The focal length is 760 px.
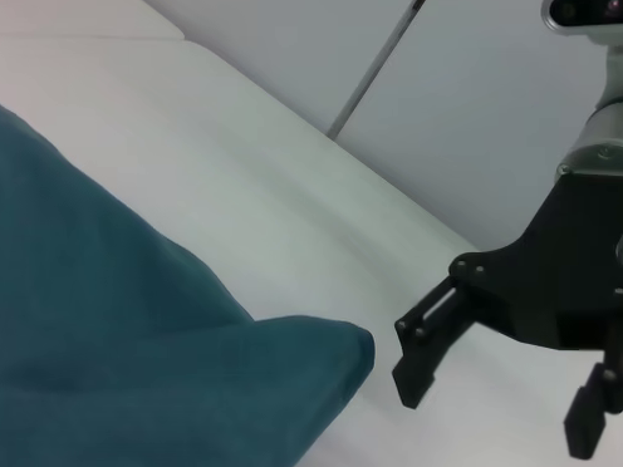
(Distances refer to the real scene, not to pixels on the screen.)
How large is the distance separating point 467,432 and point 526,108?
398mm

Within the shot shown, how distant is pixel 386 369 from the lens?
0.466 m

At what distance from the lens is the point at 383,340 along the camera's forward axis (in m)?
0.496

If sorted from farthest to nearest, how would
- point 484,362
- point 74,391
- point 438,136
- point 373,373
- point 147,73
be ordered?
point 438,136, point 147,73, point 484,362, point 373,373, point 74,391

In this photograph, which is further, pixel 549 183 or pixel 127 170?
pixel 549 183

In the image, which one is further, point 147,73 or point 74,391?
point 147,73

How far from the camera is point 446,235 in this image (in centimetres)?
76.0

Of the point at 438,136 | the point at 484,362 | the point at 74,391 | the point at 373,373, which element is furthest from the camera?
the point at 438,136

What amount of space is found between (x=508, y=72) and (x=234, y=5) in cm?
29.9

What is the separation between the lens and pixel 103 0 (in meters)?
0.766

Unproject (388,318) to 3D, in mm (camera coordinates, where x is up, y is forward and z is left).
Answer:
(-59, 529, -53)

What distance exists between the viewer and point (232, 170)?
595 millimetres

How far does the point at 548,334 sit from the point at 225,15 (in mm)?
622

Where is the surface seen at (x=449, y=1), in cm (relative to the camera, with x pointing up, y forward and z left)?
(23.0, 75.1, -13.6)

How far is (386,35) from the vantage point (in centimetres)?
77.8

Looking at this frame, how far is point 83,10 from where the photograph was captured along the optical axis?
706 millimetres

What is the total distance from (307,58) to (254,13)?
0.075m

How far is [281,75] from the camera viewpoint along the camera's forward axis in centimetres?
82.5

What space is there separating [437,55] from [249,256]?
379 mm

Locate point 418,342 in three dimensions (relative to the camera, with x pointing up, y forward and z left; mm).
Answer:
(-44, 310, -43)

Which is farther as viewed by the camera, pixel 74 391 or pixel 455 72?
pixel 455 72

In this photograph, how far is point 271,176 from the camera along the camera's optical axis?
2.063 feet

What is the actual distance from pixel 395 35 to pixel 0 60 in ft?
1.306
